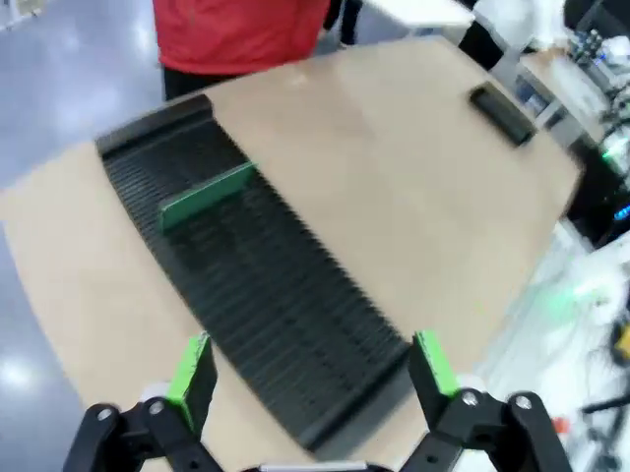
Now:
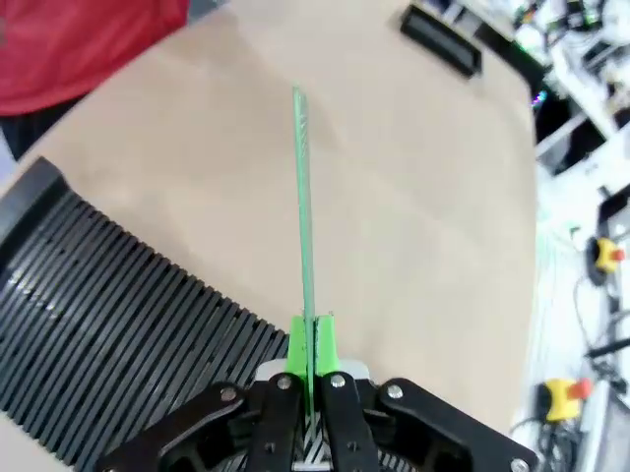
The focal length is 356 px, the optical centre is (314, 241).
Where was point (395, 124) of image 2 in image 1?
[434, 158]
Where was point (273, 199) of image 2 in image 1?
[330, 171]
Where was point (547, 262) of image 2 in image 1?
[564, 323]
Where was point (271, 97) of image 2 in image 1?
[350, 120]
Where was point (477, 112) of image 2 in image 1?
[514, 172]
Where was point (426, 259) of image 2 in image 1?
[423, 240]
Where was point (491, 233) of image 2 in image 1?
[488, 249]
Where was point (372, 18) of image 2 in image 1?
[448, 89]
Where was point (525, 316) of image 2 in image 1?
[500, 317]
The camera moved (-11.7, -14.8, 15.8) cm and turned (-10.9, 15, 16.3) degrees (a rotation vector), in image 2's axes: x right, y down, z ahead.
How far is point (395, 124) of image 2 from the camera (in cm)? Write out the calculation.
Match in image 1: (434, 158)
Lens distortion: too large to triangulate
Depth by eye ~ 45.3 cm
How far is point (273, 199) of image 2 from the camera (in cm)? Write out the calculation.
Match in image 1: (330, 171)
Lens distortion: small
Without the rotation = (330, 171) rotated by (10.9, -15, -16.3) degrees = (202, 106)
Parallax in y = 106 - 199 = -93 px
Pixels from centre = 106 - 241 = -135 px
Depth = (focal length * move down - pixels from centre * move ahead) / parallax = (356 * (-14.8) - (-135) * 15.8) / (-93) = (-5268.8 - (-2133)) / (-93) = -3135.8 / (-93) = 33.7 cm
